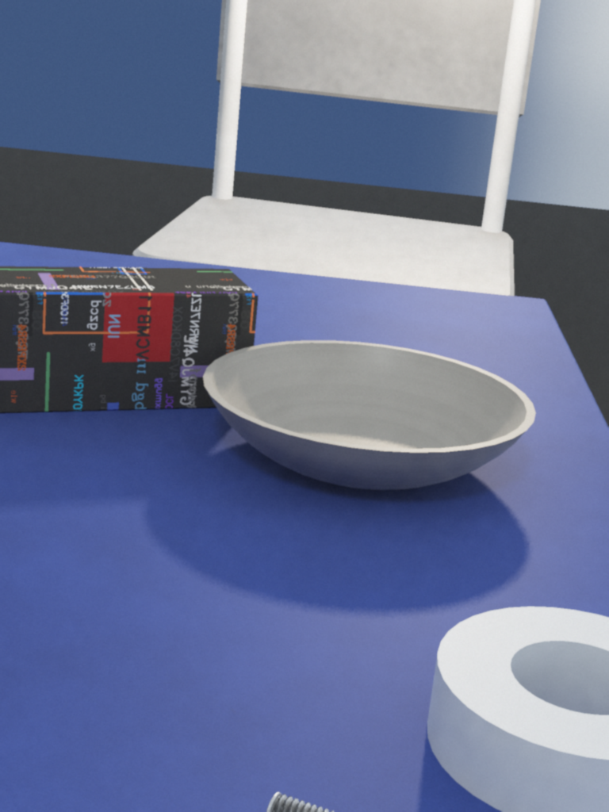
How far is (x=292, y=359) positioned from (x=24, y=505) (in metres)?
0.136

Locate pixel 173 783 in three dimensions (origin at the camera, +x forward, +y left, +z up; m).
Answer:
(0.280, 0.028, -0.080)

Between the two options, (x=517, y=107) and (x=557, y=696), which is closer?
(x=557, y=696)

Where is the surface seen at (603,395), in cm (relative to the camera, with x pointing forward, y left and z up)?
(268.1, -61.0, 2.2)

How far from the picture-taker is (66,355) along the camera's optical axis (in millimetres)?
476

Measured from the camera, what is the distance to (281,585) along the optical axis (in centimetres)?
37.0

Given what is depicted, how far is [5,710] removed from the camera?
0.299 meters

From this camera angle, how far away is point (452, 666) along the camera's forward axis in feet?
0.982

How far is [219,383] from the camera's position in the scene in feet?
1.515

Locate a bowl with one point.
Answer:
[367, 411]

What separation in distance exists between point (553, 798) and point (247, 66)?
1617 millimetres

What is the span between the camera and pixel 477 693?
28.9 cm

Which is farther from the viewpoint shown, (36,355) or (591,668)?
(36,355)

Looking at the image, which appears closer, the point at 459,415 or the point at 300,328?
the point at 459,415

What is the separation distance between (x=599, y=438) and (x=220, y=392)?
0.508ft

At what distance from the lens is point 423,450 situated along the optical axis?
40.8cm

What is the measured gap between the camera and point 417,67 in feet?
5.775

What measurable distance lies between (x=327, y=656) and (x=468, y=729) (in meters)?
0.060
